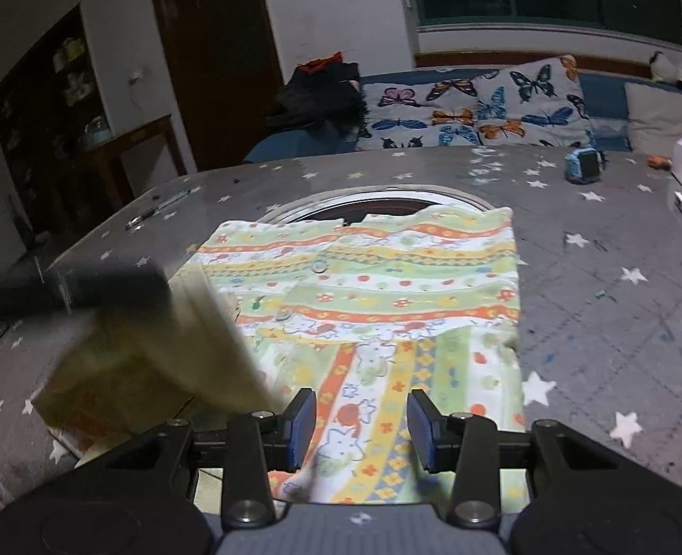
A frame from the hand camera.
Could you figure out which of pixel column 630, row 300 and pixel column 527, row 2 is farther away?
pixel column 527, row 2
Could you figure out which of the patterned shirt seen at column 387, row 282 and pixel column 249, row 48 is farther away?
pixel column 249, row 48
Could you figure out which of pixel column 243, row 274 and pixel column 623, row 265 is farther away?
pixel column 243, row 274
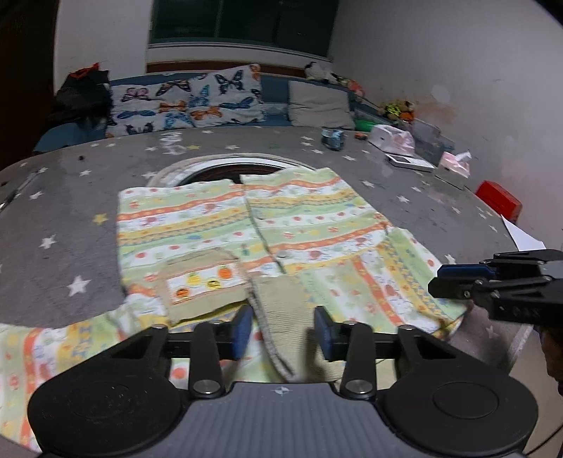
Could you figure out which of pixel column 107, row 114 and the beige cuff seen at column 281, row 310 is farther away?
pixel column 107, row 114
Could you figure out which of pixel column 401, row 411 and pixel column 304, row 273 is farther away?
pixel column 304, row 273
Could you figure out which of pixel column 172, row 155 and pixel column 257, row 349 is farther away?
pixel column 172, row 155
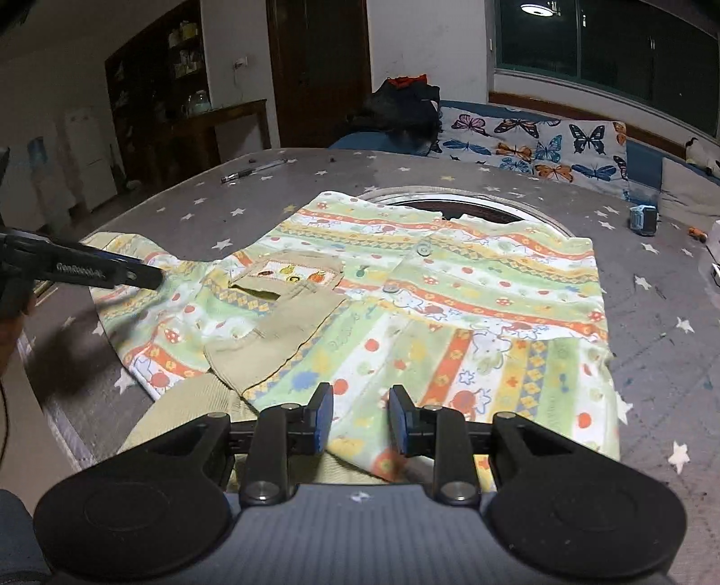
Could you figure out which of the grey star-print table seen at column 251, row 212 and the butterfly-print cushion seen at column 530, row 143 is farther away?
the butterfly-print cushion
Could you figure out which of pixel column 585, row 149 and the pen seen at column 247, row 172 is farther away?
pixel column 585, row 149
Could you figure out which of pixel column 575, row 171 and pixel column 158, row 132 is farther away?
pixel column 158, row 132
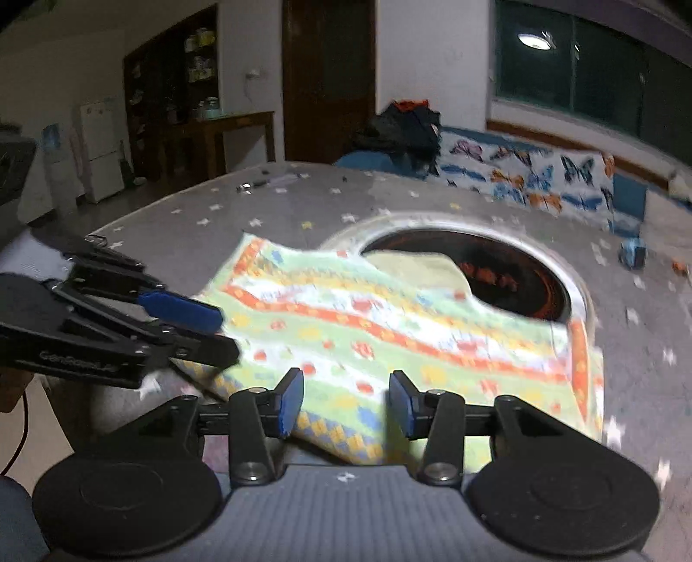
Could you figure out which of pixel column 437, row 129 and pixel column 473, row 381 is farther away?
pixel column 437, row 129
Could you figure out which of the dark cabinet seen at column 173, row 95 and pixel column 505, row 432 is farther away?
the dark cabinet seen at column 173, row 95
Could you figure out which of pixel column 382, row 96 and the pen seen at column 268, row 182 is farther away?
pixel column 382, row 96
